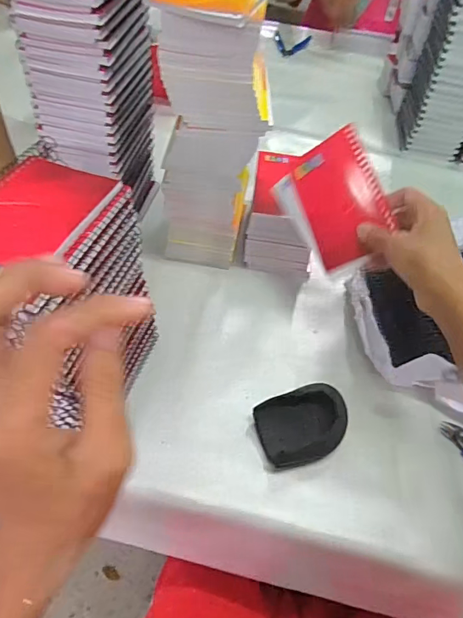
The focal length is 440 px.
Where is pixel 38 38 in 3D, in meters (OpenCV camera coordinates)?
(-0.179, -0.251, 0.404)

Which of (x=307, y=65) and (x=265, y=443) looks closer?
(x=265, y=443)

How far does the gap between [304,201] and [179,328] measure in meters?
0.191

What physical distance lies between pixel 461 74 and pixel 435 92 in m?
0.038

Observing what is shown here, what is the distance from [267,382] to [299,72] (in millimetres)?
724

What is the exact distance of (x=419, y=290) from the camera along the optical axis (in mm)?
360

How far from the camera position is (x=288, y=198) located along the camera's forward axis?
1.535 feet

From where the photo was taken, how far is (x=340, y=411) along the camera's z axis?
1.352 feet

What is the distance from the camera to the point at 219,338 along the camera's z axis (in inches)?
19.01

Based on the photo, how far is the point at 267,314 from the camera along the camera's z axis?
1.670 ft

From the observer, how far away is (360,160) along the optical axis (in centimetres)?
42.2

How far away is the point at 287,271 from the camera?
1.804 ft

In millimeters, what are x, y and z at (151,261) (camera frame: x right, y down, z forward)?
(-96, -57, 523)

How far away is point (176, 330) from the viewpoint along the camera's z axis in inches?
18.92

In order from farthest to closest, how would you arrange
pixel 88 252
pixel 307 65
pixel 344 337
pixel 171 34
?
pixel 307 65 > pixel 344 337 > pixel 171 34 > pixel 88 252

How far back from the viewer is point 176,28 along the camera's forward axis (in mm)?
346

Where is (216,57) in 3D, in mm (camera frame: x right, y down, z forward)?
(-12, -207, 360)

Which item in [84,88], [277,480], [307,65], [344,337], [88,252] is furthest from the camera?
[307,65]

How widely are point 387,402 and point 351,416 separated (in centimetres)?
4.5

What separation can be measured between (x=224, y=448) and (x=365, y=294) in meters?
0.242

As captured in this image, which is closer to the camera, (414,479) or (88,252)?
(88,252)

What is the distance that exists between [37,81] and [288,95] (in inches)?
20.86

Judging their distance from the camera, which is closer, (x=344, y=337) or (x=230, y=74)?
(x=230, y=74)
